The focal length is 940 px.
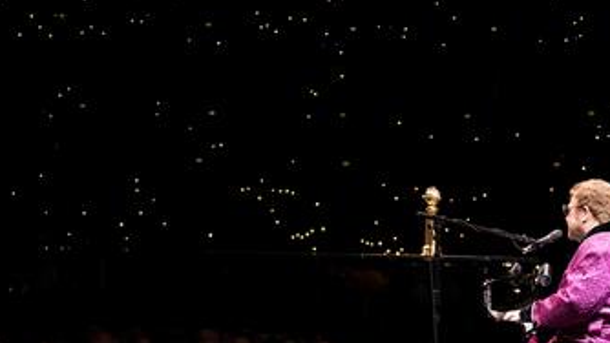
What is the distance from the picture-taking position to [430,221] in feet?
14.1

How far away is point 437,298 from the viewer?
4.22 m

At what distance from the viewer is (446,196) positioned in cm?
793

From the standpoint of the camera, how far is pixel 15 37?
24.3ft

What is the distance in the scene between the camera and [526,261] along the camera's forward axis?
4225 mm

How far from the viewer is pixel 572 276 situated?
3.91 metres

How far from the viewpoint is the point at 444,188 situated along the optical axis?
7.92 m

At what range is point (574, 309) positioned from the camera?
3.87 metres

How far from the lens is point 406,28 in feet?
26.5
